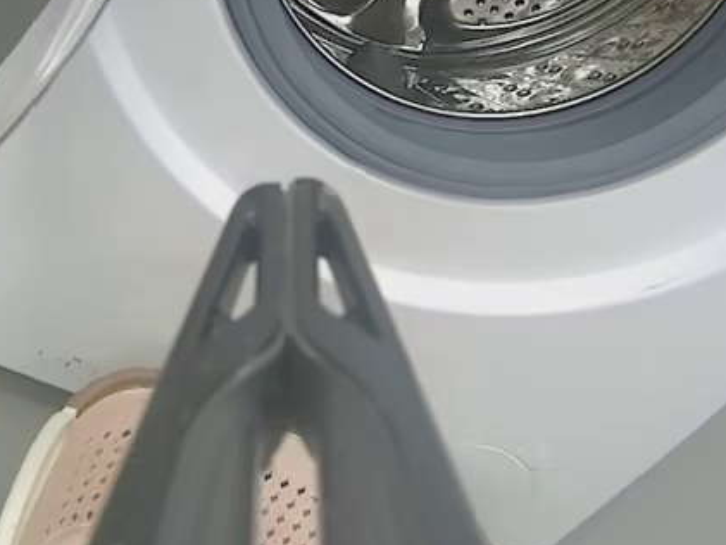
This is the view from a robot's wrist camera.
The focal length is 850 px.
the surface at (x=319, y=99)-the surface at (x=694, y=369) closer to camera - The surface at (x=319, y=99).
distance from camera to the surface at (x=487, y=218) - 21.7 inches.
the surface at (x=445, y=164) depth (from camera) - 20.8 inches.
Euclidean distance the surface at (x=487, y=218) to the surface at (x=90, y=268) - 10.5 inches.
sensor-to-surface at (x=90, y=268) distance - 22.3 inches.
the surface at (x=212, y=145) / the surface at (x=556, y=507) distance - 16.3 inches.
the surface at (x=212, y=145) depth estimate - 20.5 inches.
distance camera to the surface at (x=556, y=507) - 28.4 inches.
